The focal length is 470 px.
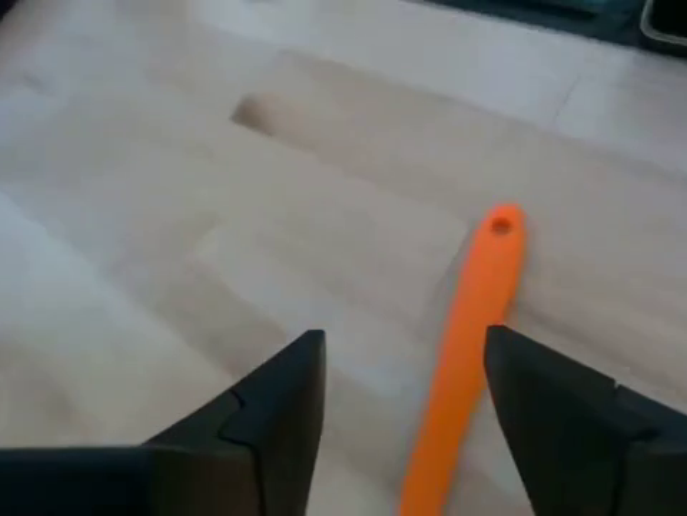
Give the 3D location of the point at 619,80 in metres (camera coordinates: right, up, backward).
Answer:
(0.101, 0.065, -0.165)

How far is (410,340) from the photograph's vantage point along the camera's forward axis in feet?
0.511

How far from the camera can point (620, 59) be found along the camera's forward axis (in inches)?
6.61

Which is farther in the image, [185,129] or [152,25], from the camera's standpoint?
[152,25]

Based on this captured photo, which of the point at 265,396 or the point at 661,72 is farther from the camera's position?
the point at 661,72

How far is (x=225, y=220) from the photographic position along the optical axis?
8.06 inches

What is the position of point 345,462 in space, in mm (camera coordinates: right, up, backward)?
(1, -66, -148)

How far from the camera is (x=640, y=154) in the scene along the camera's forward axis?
15.2 centimetres

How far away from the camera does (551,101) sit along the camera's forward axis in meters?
0.171

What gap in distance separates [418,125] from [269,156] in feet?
0.223

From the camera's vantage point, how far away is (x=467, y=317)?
0.491 ft

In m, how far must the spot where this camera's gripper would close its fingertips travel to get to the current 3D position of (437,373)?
0.044

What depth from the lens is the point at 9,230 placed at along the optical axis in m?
0.253

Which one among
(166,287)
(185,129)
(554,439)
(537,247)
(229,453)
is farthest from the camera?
(185,129)

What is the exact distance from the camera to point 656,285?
0.135 m

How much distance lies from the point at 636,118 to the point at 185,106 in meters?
0.206

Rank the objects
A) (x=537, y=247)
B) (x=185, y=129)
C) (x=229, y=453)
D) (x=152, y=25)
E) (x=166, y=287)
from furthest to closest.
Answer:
1. (x=152, y=25)
2. (x=185, y=129)
3. (x=166, y=287)
4. (x=537, y=247)
5. (x=229, y=453)

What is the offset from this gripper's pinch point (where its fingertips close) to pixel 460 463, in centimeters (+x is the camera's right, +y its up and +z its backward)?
(2.1, -4.1, -2.7)

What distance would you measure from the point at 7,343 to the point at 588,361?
0.809 ft

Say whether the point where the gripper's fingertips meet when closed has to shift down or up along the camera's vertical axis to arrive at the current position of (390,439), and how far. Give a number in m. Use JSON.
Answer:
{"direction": "down", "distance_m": 0.037}

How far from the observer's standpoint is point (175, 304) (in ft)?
0.642

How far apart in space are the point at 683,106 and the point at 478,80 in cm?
7.2

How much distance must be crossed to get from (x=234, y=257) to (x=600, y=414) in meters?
0.157

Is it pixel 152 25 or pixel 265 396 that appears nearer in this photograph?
pixel 265 396

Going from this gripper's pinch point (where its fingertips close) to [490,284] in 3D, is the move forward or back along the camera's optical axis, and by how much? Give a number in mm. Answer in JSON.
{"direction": "forward", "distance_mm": 42}

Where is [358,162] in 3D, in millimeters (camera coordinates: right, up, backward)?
(6, 39, -191)

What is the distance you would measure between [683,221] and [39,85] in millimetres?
354
